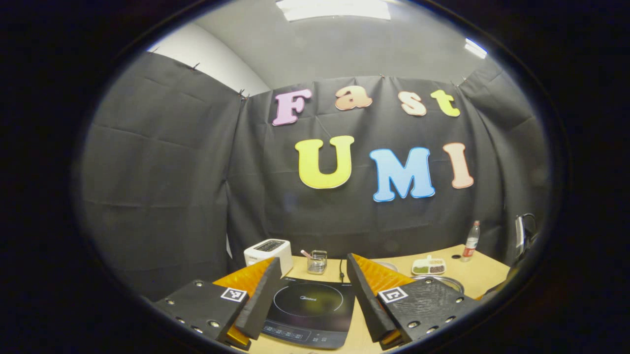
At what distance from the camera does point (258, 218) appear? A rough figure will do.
About 37 in
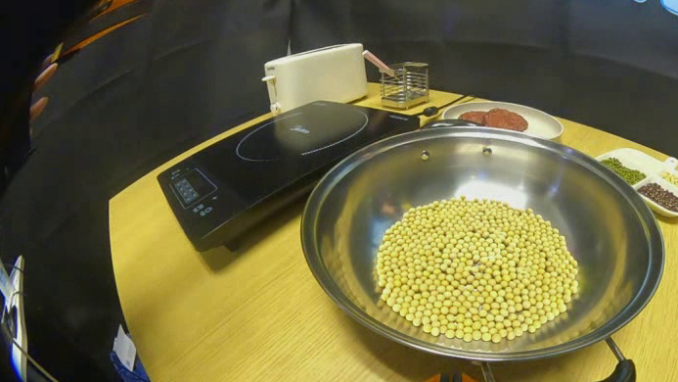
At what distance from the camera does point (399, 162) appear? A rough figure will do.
About 12 in
